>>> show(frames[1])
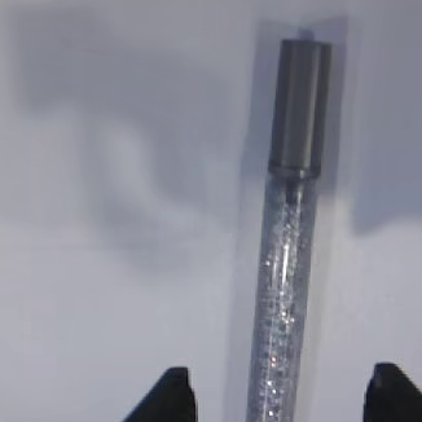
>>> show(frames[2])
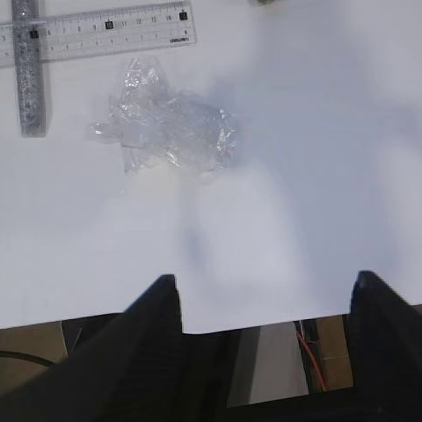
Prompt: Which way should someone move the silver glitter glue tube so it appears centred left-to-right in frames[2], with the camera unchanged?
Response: right

